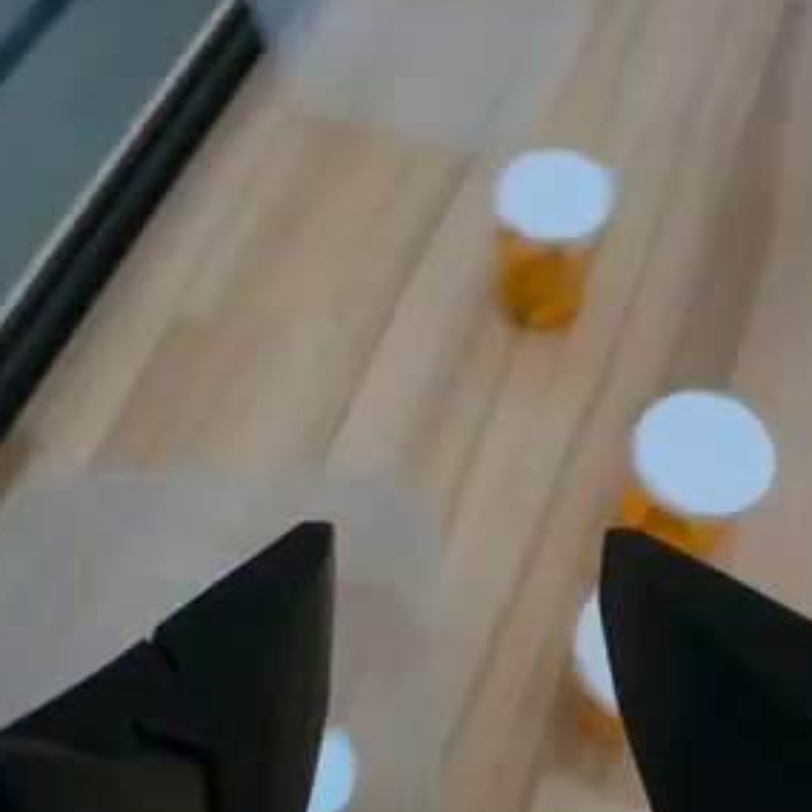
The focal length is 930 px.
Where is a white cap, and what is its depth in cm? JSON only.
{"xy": [701, 450], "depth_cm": 29.9}
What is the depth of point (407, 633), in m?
0.34
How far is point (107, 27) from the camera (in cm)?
174.5
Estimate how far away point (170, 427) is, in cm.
38.5
